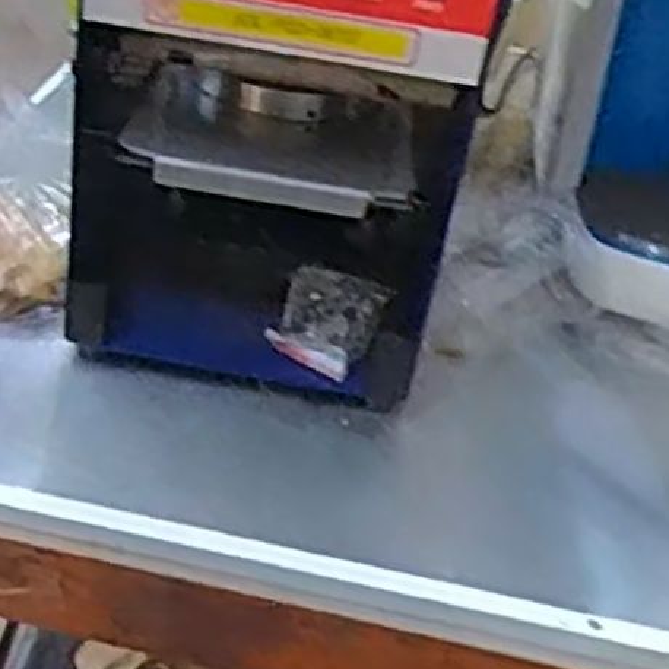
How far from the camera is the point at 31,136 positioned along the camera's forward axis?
2.393 feet

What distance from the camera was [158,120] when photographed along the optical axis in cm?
67.5

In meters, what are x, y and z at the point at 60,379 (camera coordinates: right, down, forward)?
(-0.159, 0.026, 0.637)

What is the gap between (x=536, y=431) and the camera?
671 mm

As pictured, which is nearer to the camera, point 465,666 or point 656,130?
point 465,666

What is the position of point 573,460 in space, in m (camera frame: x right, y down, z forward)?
(0.137, 0.072, 0.661)

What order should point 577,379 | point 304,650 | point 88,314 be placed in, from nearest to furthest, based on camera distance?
point 304,650 < point 88,314 < point 577,379

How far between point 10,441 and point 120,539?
0.281 feet

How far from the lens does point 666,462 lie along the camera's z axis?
0.67m

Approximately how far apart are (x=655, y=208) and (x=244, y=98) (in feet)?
0.99

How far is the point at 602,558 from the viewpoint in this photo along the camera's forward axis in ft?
1.99

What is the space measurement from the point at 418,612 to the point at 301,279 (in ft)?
0.66

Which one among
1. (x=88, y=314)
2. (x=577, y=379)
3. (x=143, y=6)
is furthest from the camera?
(x=577, y=379)

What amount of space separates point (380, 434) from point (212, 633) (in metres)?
0.14

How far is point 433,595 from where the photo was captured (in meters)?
0.54

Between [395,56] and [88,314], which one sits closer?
[395,56]

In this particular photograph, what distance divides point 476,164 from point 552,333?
0.36 meters

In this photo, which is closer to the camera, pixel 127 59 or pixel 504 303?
pixel 127 59

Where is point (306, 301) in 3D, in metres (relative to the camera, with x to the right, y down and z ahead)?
(-0.017, -0.019, 0.653)

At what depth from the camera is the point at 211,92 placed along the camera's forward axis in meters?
0.67

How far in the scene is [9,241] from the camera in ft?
2.27

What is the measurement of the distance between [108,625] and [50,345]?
0.554 ft

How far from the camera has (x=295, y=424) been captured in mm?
638
